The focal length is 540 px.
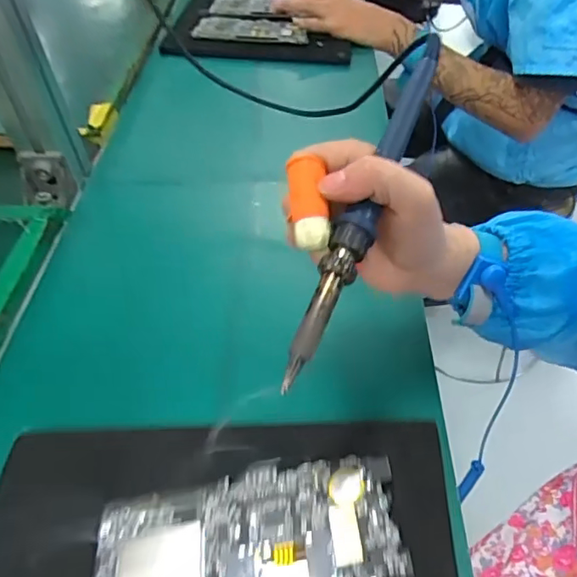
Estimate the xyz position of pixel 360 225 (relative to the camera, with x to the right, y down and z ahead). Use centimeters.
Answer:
(3.9, -3.1, 27.5)

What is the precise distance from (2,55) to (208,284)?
0.236 m

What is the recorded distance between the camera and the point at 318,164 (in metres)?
0.284

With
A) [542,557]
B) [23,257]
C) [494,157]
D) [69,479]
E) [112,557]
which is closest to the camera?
[112,557]

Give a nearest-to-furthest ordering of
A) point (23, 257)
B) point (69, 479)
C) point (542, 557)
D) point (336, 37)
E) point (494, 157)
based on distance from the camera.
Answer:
point (69, 479) < point (542, 557) < point (23, 257) < point (336, 37) < point (494, 157)

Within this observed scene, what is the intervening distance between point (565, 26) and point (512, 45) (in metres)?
0.077

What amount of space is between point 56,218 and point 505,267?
375 millimetres

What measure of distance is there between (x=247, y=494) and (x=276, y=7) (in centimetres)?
76.3

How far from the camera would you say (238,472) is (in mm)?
318

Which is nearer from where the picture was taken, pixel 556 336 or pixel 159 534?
pixel 159 534

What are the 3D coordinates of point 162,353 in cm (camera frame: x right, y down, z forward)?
(-11.6, 6.8, 57.4)

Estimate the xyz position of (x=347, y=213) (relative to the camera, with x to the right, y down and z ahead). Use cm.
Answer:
(3.3, -3.7, 27.9)

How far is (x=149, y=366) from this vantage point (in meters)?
0.572

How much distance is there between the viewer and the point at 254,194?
0.560 meters

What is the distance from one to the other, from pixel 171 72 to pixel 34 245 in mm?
374

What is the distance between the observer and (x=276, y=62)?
0.766 m

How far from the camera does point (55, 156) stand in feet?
1.764

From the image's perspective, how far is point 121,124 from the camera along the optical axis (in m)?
0.667

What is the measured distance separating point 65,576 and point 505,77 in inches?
29.25

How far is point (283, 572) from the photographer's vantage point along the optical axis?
10.67 inches

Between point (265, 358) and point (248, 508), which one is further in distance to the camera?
point (265, 358)

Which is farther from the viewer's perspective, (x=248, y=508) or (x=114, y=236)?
(x=114, y=236)

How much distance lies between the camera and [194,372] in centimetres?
57.6
